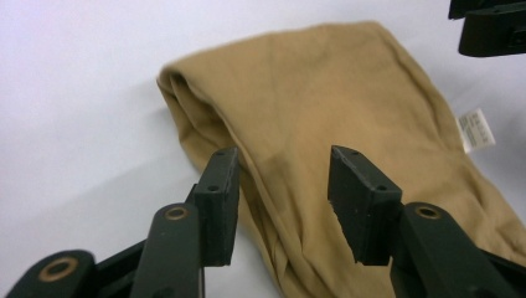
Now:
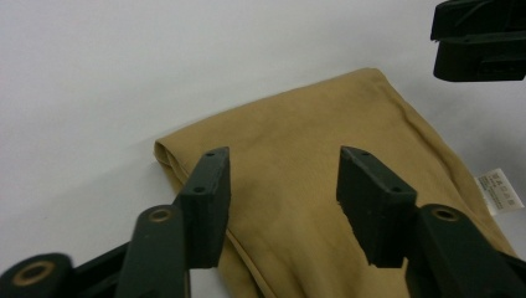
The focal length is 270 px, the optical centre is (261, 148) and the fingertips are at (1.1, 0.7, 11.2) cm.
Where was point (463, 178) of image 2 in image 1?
[445, 118]
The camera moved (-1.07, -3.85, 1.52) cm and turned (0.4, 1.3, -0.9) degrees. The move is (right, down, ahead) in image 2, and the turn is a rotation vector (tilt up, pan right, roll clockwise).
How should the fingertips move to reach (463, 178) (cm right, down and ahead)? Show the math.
Same point in image 1: (445, 118)
Lens distortion: small
With the camera's turn undone = (445, 118) rotated by (-0.4, -1.3, 0.9) degrees = (436, 123)
Shift in y = 123 − 178 = -55 px
Pixels from centre = 123 − 148 = -25 px
Depth = (focal length × move down − pixels from centre × move ahead) / shift = (270 × (-3.85) − (-25) × 1.52) / (-55) = (-1039.5 − (-38)) / (-55) = -1001.5 / (-55) = 18.2 cm
Right of the camera ≈ 13.8 cm
Down from the camera ≈ 2.0 cm
From the fingertips = (right, down, depth) − fingertips = (13.8, 2.0, 18.2) − (1.1, 0.7, 11.2) = (12.7, 1.3, 7.0) cm
Between the fingers? no
